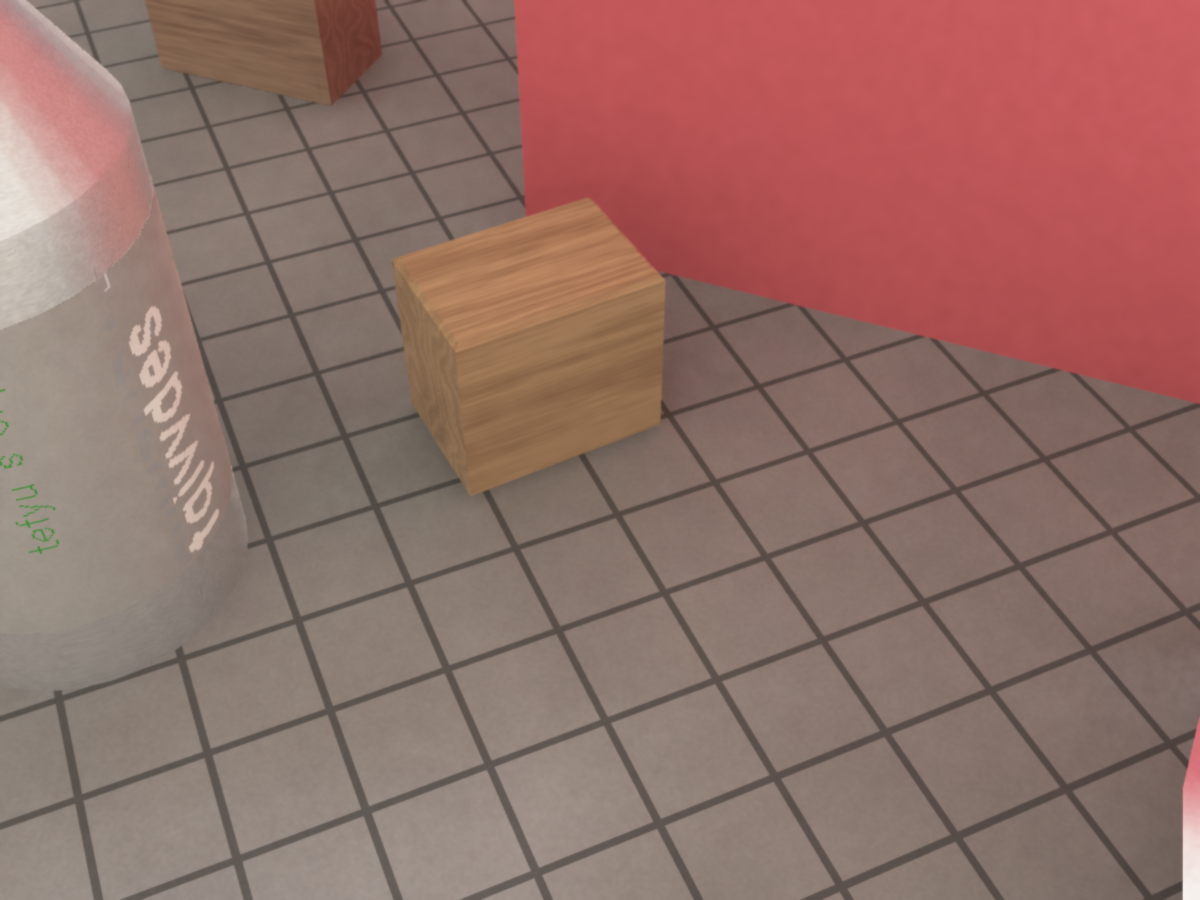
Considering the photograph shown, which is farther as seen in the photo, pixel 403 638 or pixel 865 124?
pixel 865 124

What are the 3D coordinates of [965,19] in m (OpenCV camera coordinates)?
(0.061, -0.072, 0.234)

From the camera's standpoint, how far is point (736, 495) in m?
0.25

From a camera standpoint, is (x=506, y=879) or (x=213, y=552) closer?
(x=506, y=879)

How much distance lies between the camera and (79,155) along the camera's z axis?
17.4 centimetres

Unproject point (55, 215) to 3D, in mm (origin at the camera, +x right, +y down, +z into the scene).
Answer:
(-67, -29, 171)

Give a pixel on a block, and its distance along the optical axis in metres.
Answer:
[532, 342], 0.233 metres

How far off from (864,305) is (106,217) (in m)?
0.16

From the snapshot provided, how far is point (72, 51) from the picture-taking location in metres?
0.18

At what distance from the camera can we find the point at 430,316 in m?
0.23

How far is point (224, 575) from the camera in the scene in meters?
0.23

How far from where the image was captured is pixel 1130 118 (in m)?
0.23

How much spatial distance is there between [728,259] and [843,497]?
0.06m

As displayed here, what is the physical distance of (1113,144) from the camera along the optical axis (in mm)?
239

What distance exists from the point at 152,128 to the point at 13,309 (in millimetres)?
178

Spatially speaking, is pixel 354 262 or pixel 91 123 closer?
pixel 91 123

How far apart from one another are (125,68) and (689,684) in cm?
23.4

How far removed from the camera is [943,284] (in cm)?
27.2
